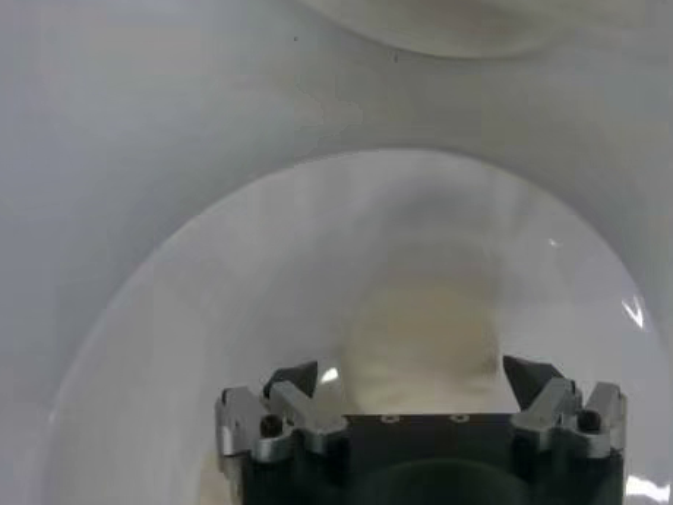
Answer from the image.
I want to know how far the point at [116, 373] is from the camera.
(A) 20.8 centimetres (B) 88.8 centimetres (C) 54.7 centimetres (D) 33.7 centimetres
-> (A)
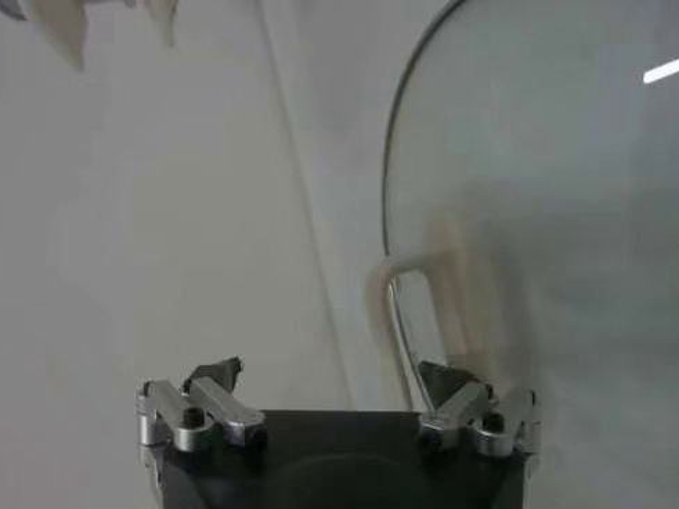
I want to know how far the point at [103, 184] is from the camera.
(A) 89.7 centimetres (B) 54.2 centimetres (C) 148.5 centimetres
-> (B)
